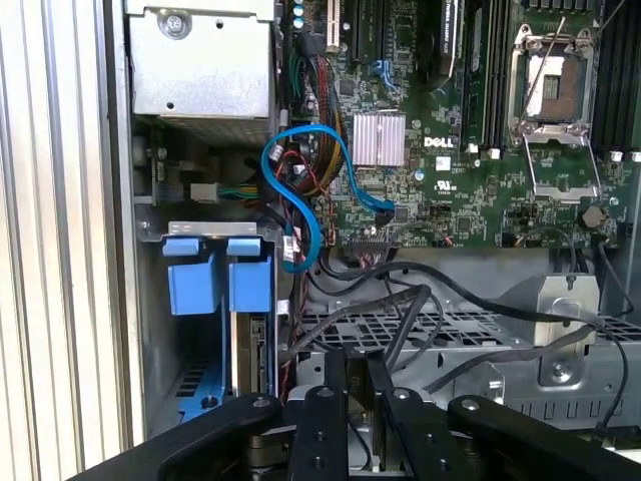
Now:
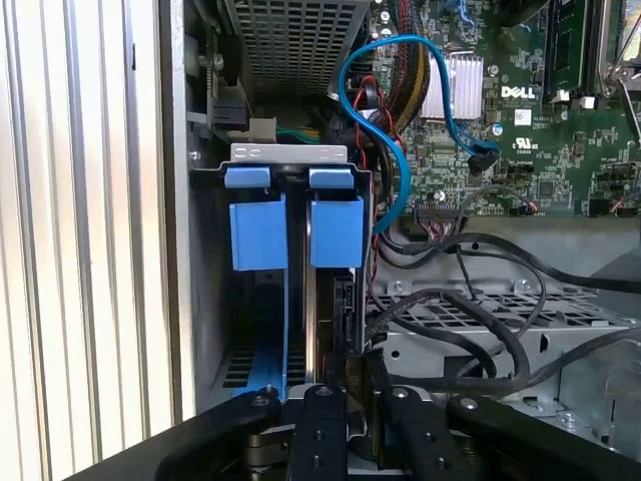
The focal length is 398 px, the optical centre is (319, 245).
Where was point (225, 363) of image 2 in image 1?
[181, 375]
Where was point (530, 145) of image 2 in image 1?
[449, 187]
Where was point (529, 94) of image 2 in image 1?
[448, 144]
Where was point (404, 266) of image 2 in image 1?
[341, 289]
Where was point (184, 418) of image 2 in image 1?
[135, 424]
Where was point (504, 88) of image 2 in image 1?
[426, 139]
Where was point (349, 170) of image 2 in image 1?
[258, 240]
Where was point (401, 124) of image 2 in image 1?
[325, 182]
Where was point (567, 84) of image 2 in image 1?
[475, 139]
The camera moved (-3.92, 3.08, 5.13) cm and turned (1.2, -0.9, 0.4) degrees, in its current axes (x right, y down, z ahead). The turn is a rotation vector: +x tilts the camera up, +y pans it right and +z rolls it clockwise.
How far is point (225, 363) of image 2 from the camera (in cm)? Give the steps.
In image 1: (181, 375)
Lens distortion: small
Corrected for the turn = (181, 375) rotated by (-1.2, 0.9, -0.4) degrees = (188, 385)
Parallax in x = 188 - 225 = -37 px
Pixels from centre = 188 - 319 = -131 px
Depth = (focal length × move right - pixels from centre × move ahead) / parallax = (398 × (-3.92) - (-131) × 5.13) / (-37) = (-1560.16 - (-672.03)) / (-37) = -888.13 / (-37) = 24.0 cm
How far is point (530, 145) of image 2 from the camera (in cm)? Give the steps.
In image 1: (449, 187)
Lens distortion: small
Corrected for the turn = (449, 187) rotated by (-1.2, 0.9, -0.4) degrees = (455, 194)
Parallax in x = 455 - 530 = -75 px
Pixels from centre = 455 - 319 = 136 px
Depth = (focal length × move right - pixels from centre × move ahead) / parallax = (398 × (-3.92) - 136 × 5.13) / (-75) = (-1560.16 - 697.68) / (-75) = -2257.84 / (-75) = 30.1 cm
